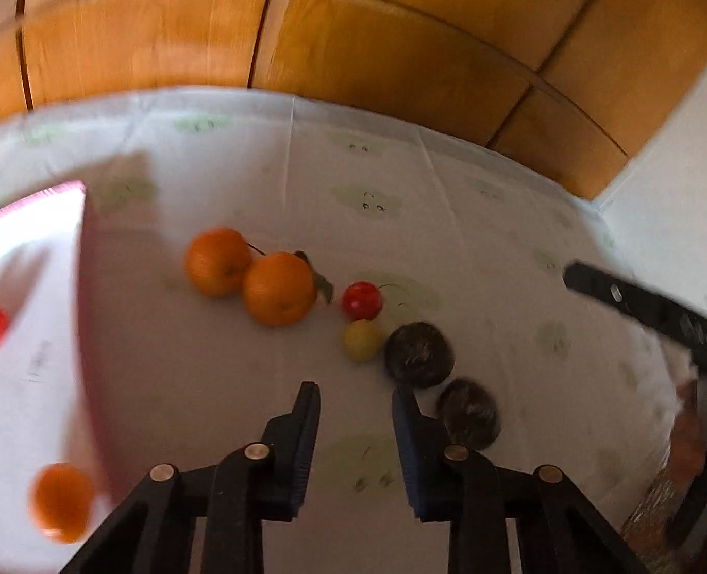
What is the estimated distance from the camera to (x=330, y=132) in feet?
1.048

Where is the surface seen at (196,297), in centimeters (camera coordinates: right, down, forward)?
(-9.4, 0.5, 17.3)

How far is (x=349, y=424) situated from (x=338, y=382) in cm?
2.5

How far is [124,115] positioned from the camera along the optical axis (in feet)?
0.799

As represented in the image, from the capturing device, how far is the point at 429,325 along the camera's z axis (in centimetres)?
19.7

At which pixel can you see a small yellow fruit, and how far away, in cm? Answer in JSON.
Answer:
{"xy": [361, 339], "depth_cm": 18.0}

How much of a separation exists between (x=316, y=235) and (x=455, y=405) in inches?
5.96

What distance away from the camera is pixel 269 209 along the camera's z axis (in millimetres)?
230

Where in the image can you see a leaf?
(323, 286)

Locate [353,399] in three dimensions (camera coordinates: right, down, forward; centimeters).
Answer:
(0.0, 6.4, 17.3)

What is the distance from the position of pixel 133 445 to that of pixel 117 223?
15.1cm

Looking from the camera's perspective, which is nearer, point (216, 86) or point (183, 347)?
point (183, 347)

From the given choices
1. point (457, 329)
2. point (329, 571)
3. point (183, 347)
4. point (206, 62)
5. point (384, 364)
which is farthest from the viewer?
point (206, 62)

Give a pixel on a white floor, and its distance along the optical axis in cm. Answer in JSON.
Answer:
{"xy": [95, 275], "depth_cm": 15.3}

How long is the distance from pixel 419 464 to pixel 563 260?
40.7 cm

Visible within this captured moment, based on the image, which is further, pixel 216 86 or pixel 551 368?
pixel 216 86

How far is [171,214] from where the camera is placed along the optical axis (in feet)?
0.648

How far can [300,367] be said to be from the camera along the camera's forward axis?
174 mm

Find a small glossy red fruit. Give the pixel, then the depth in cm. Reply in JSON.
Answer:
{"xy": [362, 300], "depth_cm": 19.0}

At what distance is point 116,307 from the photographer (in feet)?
0.490

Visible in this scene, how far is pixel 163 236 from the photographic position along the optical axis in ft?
0.610
